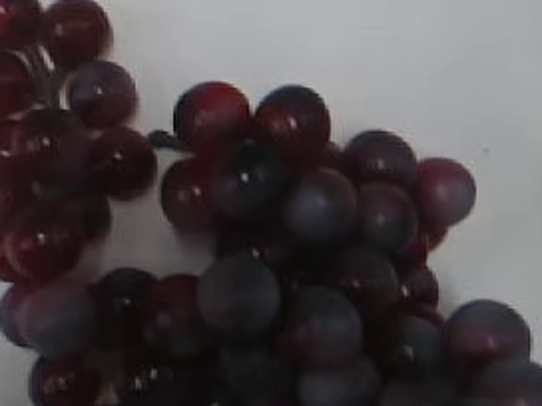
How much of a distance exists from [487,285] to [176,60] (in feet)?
0.37

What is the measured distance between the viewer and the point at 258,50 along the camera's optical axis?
27.6 cm

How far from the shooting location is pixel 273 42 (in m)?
0.28

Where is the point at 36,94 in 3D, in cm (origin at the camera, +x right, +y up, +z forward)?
(-5.7, 2.7, 23.6)

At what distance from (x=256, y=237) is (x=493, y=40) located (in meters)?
0.11

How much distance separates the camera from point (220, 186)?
22.7 centimetres

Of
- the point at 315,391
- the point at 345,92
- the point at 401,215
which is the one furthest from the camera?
the point at 345,92

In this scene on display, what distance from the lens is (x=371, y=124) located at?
0.29 m

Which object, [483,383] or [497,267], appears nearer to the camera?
[483,383]

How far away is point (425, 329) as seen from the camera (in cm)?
23.2

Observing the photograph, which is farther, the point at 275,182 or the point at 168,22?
the point at 168,22

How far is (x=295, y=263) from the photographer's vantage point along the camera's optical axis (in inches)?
9.09

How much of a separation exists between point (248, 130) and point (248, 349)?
53mm

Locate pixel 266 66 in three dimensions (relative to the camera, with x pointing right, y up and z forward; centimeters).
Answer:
(-0.1, 3.8, 27.7)

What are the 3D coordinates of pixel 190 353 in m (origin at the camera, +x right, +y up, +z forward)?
(-0.018, -0.034, 0.220)

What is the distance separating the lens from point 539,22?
0.989ft

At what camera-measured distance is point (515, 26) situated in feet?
0.98

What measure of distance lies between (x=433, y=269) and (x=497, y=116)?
4.9cm

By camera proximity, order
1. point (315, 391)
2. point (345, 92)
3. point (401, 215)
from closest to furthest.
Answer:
point (315, 391)
point (401, 215)
point (345, 92)

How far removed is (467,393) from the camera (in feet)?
0.72

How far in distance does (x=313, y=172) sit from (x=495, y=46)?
0.305 feet

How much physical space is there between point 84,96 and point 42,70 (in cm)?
1.5

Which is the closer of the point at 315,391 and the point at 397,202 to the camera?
the point at 315,391
